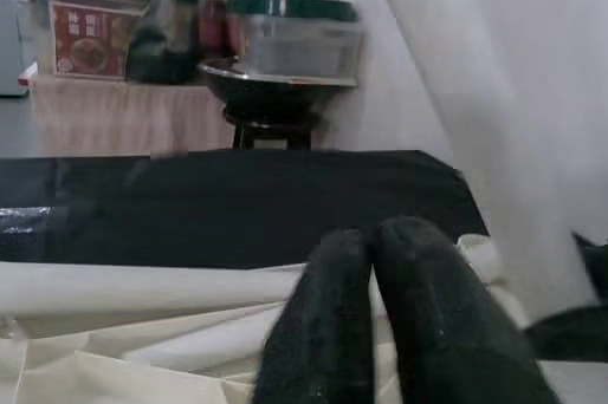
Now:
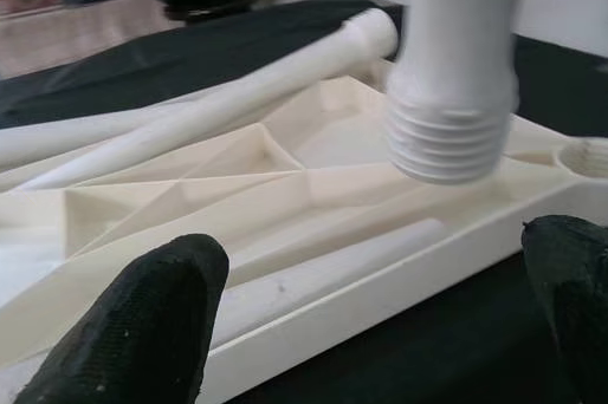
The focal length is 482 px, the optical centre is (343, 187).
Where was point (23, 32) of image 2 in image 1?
[74, 93]
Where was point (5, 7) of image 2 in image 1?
[66, 65]
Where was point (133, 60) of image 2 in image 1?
[217, 175]
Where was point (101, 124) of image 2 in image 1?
[249, 289]
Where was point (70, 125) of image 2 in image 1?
[215, 282]
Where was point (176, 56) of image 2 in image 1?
[265, 183]
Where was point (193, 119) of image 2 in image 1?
hidden
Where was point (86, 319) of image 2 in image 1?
on the gripper
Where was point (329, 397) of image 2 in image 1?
out of view
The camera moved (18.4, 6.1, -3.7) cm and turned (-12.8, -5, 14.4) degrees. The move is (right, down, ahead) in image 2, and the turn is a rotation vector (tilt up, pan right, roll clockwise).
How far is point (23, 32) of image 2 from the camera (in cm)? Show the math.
Same point in image 1: (74, 93)
Lens distortion: small
Corrected for the turn = (74, 93) rotated by (12.8, 5, -14.4) degrees = (86, 50)
Shift in x = 86 - 23 = 63 px
Pixels from centre = 86 - 343 = -257 px
Depth = (focal length · move right - pixels from centre · move ahead) / shift = (482 · 18.4 - (-257) · (-3.7)) / 63 = (8868.8 - 950.9) / 63 = 7917.9 / 63 = 125.7 cm
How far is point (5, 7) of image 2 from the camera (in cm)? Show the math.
Same point in image 1: (66, 65)
Lens distortion: small
Corrected for the turn = (66, 65) rotated by (12.8, 5, -14.4) degrees = (68, 24)
Shift in x = 68 - 5 = 63 px
Pixels from centre = 68 - 343 = -275 px
Depth = (focal length · move right - pixels from centre · move ahead) / shift = (482 · 18.4 - (-275) · (-3.7)) / 63 = (8868.8 - 1017.5) / 63 = 7851.3 / 63 = 124.6 cm
